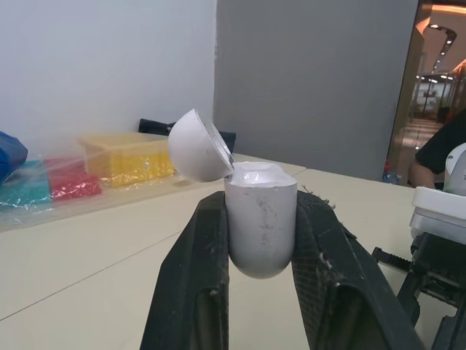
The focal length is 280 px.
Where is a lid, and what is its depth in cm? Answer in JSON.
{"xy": [201, 157], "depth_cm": 7.9}
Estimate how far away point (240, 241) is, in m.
0.077
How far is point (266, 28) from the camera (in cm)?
83.0
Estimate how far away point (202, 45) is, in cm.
89.5
